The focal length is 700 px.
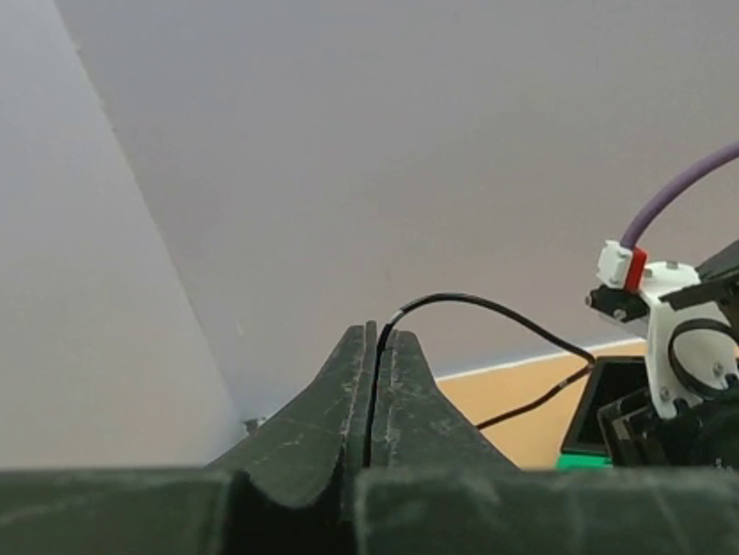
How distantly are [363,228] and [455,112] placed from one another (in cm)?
14.5

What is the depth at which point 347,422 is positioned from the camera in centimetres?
9.2

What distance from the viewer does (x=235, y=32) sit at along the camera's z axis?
618 millimetres

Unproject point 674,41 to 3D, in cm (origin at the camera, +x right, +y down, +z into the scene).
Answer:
(26.1, -20.2, 57.4)

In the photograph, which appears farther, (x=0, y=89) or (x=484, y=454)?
(x=0, y=89)

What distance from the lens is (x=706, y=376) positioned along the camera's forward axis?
0.312 metres

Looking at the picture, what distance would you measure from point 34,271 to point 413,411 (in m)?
0.505

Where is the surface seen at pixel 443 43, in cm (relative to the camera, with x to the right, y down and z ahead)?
(6.5, -20.4, 60.0)

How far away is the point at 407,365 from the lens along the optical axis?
4.59 inches

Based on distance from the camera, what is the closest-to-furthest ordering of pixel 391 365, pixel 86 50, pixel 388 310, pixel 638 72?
pixel 391 365
pixel 638 72
pixel 86 50
pixel 388 310

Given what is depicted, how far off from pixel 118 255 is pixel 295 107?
0.682 ft

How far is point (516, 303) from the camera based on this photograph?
0.703 metres

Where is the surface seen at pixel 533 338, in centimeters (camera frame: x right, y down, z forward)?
(17.1, 6.3, 71.5)

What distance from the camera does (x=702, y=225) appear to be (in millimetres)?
643

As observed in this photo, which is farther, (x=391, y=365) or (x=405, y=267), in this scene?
(x=405, y=267)

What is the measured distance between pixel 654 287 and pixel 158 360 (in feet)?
1.590

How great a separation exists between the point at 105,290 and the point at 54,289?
2.45 inches

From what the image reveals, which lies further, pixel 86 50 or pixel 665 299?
pixel 86 50

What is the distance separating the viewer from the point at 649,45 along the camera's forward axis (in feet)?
1.898

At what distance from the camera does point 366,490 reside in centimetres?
3.9

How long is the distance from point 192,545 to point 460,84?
616 mm

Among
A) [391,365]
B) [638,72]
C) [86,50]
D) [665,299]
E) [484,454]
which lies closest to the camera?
[484,454]

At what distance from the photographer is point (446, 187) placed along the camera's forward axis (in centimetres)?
65.7
